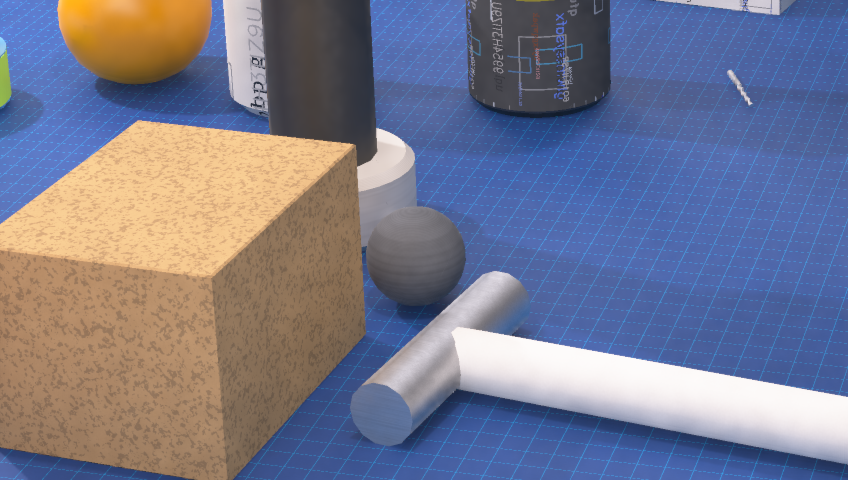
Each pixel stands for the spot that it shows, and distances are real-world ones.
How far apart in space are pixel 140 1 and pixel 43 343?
0.391 m

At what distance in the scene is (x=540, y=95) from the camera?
1263mm

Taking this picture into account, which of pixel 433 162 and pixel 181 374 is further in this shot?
pixel 433 162

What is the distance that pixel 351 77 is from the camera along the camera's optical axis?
1109 millimetres

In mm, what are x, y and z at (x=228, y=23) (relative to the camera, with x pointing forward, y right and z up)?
(1279, -100, 111)

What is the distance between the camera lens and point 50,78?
1.354 metres

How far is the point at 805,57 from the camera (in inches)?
52.72

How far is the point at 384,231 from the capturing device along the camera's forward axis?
105.5 centimetres

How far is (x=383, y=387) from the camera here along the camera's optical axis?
0.948 meters

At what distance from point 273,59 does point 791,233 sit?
247mm

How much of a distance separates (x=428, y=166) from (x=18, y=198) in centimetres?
19.9

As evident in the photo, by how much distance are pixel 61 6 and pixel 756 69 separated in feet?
1.215

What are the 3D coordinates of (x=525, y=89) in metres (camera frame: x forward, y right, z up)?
(1.262, 0.051, 0.076)

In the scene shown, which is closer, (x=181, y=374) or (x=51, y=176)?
(x=181, y=374)

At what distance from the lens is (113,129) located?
128.0 centimetres

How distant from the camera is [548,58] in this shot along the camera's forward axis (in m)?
1.255

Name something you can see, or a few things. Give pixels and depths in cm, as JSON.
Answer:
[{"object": "hammer", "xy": [583, 383], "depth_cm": 95.9}]

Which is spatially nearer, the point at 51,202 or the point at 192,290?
the point at 192,290
